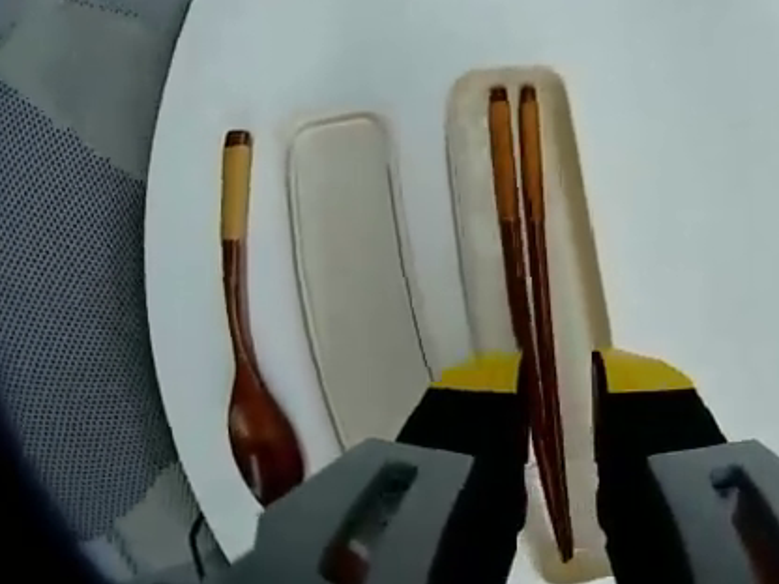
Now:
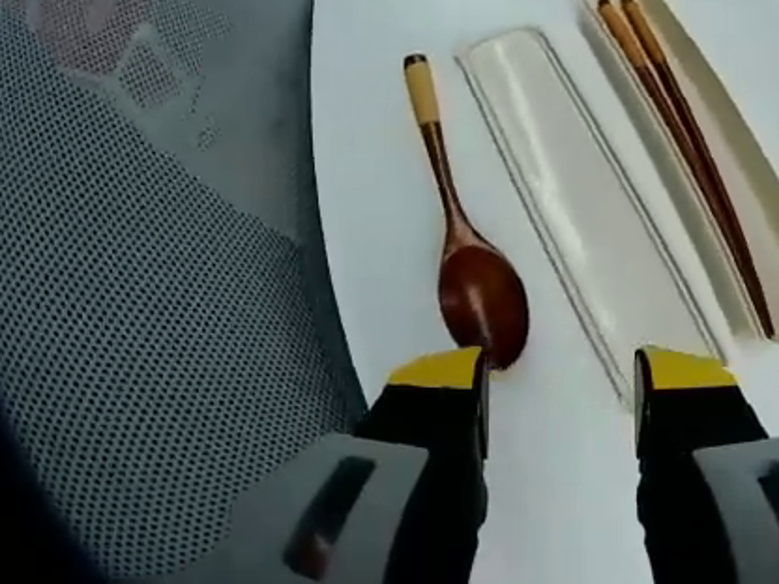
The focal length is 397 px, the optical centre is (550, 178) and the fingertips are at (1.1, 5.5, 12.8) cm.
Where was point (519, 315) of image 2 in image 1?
[295, 475]
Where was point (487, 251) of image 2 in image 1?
[274, 411]
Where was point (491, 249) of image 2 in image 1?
[278, 411]
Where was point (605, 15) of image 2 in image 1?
[492, 117]
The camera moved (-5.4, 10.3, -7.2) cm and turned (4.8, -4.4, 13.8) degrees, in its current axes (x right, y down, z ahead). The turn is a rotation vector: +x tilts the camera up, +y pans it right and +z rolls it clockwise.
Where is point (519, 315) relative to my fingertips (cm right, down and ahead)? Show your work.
Match in image 1: (295, 475)
Lens distortion: too large to triangulate
Depth ≈ 16.7 cm
Right of the camera ≈ -1.4 cm
Down from the camera ≈ 6.0 cm
Offset = (right, down, depth) − fingertips = (-1.4, 6.0, 16.7) − (1.1, 5.5, 12.8) = (-2.5, 0.5, 3.9) cm
If I closed now, would that point be between the fingertips? no
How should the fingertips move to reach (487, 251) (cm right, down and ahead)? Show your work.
Match in image 1: (274, 411)
Lens distortion: too large to triangulate
Depth ≈ 18.3 cm
Right of the camera = (x − centre x) × depth ÷ focal length = (487 − 550) × 18.3 ÷ 397 = -2.9 cm
Down from the camera = (y − centre y) × depth ÷ focal length = (251 − 178) × 18.3 ÷ 397 = 3.4 cm
Offset = (right, down, depth) − fingertips = (-2.9, 3.4, 18.3) − (1.1, 5.5, 12.8) = (-4.0, -2.1, 5.5) cm
If I closed now, would that point be between the fingertips? no
